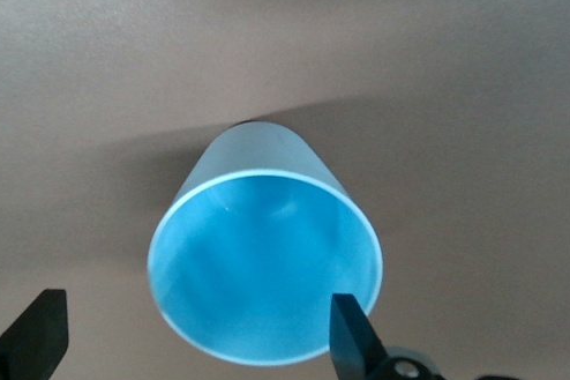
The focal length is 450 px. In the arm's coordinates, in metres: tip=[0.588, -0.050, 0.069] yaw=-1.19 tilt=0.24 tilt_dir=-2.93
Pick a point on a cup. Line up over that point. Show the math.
Cup: at (261, 236)
Where the gripper would land: (200, 312)
Error right in the picture ≈ 0.025 m
Error up in the picture ≈ -0.001 m
Picture right, in the arm's axes = (cos(yaw), sin(yaw)) = (cos(-1.19), sin(-1.19)) = (0.372, -0.928)
Picture up, in the arm's axes = (-sin(yaw), cos(yaw)) = (0.928, 0.372)
Move = error right · picture right + error up · picture up = 0.025 · (0.372, -0.928) + (-0.001) · (0.928, 0.372) = (0.008, -0.024) m
New position = tip + move = (0.588, -0.050) + (0.008, -0.024) = (0.596, -0.074) m
Distance to move = √(0.008² + (-0.024)²) = 0.025 m
Lined up before the move (within 0.02 m)? 0.025 ≥ 0.02, so no
